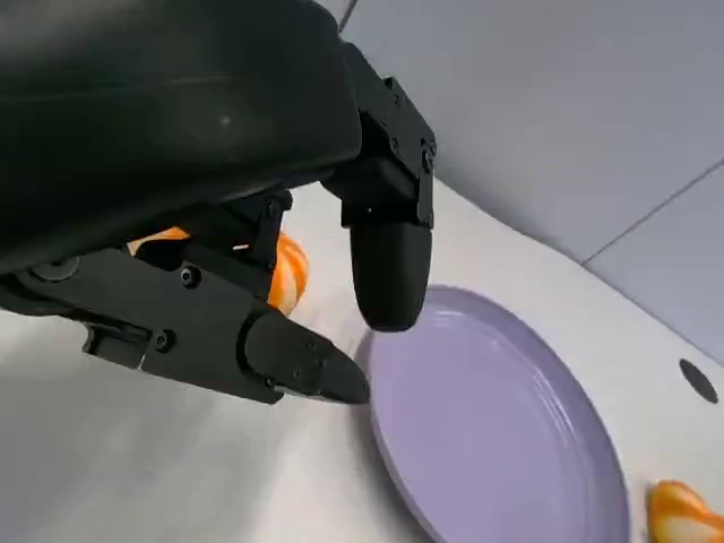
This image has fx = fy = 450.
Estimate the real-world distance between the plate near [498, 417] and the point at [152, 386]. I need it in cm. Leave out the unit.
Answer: 21.7
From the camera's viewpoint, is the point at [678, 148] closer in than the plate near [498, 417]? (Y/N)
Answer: N.
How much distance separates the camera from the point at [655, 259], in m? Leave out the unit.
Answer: 0.540
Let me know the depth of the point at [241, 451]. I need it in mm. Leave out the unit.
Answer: 205
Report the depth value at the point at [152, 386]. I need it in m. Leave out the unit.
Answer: 0.203
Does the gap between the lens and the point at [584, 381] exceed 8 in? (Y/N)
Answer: Y.
